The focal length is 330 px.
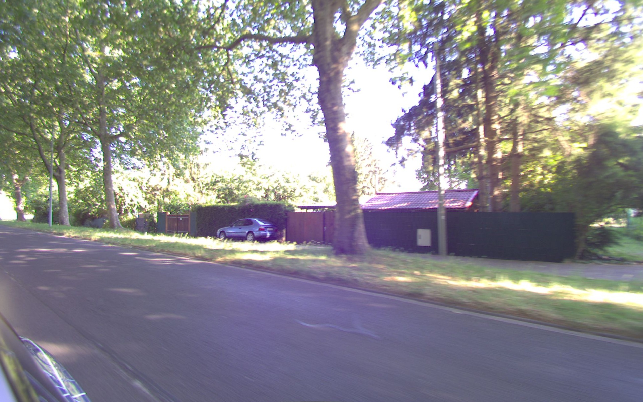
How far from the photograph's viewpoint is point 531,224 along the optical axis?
38.0 ft

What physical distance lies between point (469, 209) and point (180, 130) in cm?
1606

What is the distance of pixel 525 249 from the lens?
458 inches

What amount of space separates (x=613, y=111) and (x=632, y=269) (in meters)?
4.14

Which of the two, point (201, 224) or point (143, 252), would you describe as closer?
point (143, 252)

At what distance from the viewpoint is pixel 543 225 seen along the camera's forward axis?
11357mm

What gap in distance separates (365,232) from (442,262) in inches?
126

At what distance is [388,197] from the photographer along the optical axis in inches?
796

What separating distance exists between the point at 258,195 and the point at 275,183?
105 inches

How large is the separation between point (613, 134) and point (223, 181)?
22661mm

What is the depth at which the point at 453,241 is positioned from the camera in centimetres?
1325

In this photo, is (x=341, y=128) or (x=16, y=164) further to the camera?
(x=16, y=164)

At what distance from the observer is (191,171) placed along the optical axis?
36.1 metres

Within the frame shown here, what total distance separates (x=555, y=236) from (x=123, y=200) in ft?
117

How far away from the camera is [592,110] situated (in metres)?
9.30

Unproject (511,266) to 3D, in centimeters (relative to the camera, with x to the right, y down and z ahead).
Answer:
(569, 189, 974)

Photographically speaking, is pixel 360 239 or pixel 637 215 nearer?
pixel 360 239

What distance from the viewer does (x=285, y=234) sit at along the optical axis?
19.9m

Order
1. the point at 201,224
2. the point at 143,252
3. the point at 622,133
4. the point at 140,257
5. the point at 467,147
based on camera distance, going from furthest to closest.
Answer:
1. the point at 201,224
2. the point at 467,147
3. the point at 143,252
4. the point at 140,257
5. the point at 622,133

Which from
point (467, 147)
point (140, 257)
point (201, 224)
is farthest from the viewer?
point (201, 224)

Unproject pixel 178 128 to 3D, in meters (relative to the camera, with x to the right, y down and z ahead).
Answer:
(-8.46, -4.25, 20.51)

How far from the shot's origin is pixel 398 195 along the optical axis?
20210 mm

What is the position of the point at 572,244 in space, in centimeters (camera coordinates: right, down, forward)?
(827, 139, 1082)
